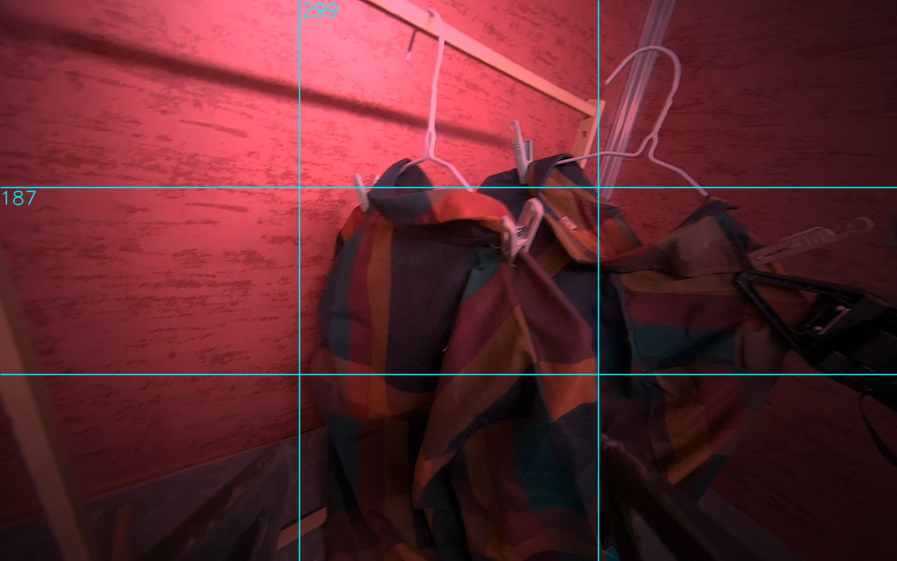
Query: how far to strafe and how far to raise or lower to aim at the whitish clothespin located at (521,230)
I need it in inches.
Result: right: 1.9 inches, up: 0.9 inches
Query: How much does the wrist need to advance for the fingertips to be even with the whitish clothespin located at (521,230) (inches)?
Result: about 5.2 inches
